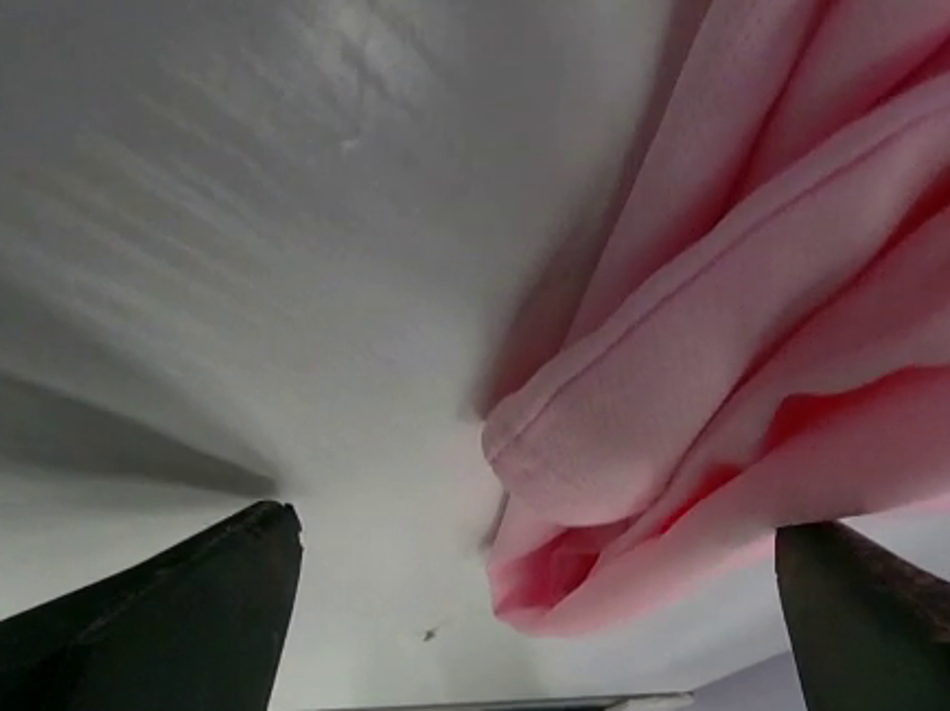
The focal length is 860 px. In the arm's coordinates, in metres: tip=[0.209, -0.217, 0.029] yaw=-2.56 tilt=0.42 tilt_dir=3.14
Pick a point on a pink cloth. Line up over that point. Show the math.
Pink cloth: pixel (931, 259)
Going straight down, the gripper lands at: (537, 516)
Gap right in the picture ~ 0.052 m
Gap up in the picture ~ 0.054 m
Picture right, in the arm's axes = (cos(yaw), sin(yaw)) = (cos(-2.56), sin(-2.56)) = (-0.836, -0.549)
Picture up, in the arm's axes = (-sin(yaw), cos(yaw)) = (0.549, -0.836)
Move = gap right * picture right + gap up * picture up = 0.052 * (-0.836, -0.549) + 0.054 * (0.549, -0.836) = (-0.014, -0.074) m
New position = tip + move = (0.209, -0.217) + (-0.014, -0.074) = (0.195, -0.291) m
Length of the move = sqrt((-0.014)**2 + (-0.074)**2) = 0.075 m
Lined up before the move (within 0.02 m)? 0.075 >= 0.02, so no
